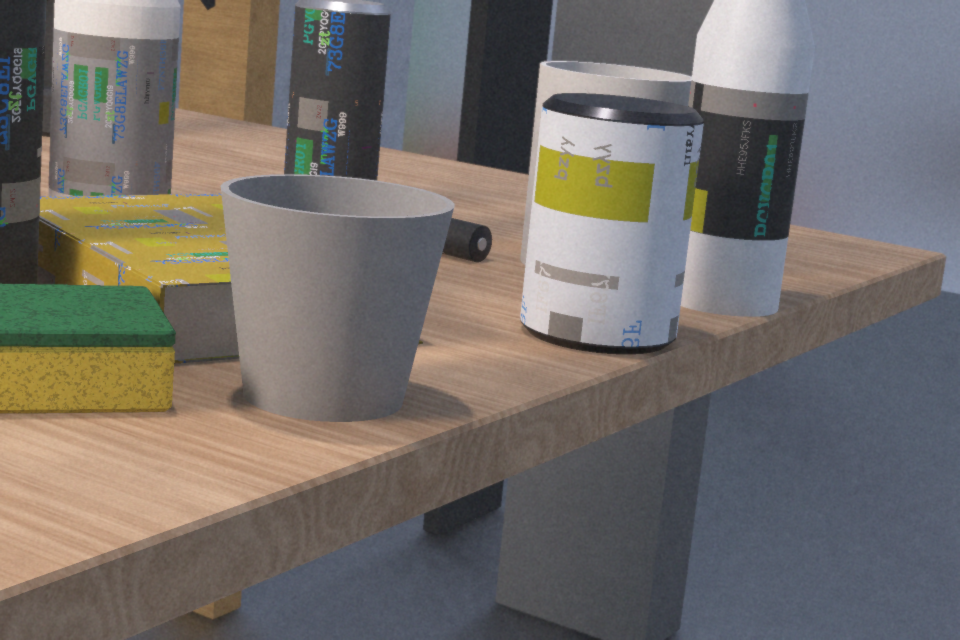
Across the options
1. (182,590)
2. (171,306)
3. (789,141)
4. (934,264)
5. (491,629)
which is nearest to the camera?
(182,590)

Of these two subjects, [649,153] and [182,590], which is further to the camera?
[649,153]

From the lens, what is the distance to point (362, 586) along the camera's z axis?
252.9cm

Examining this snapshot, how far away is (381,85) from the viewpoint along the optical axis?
3.038ft

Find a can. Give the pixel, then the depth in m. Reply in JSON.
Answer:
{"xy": [610, 222], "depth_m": 0.734}

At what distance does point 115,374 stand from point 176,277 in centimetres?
8.6

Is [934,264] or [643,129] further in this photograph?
[934,264]

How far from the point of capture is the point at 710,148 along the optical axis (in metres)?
0.840

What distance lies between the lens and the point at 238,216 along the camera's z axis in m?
0.600

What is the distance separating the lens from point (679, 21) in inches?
86.77

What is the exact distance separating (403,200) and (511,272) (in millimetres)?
254

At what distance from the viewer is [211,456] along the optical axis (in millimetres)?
564

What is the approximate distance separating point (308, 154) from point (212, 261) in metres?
0.222

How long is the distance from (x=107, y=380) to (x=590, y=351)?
0.792 feet

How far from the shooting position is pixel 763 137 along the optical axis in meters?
0.832

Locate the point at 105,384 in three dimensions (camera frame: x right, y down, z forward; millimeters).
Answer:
(-134, 23, 595)

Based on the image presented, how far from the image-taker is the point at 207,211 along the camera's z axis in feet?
2.686

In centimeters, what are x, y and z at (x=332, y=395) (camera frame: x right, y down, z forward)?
(-5.4, 2.8, 61.0)
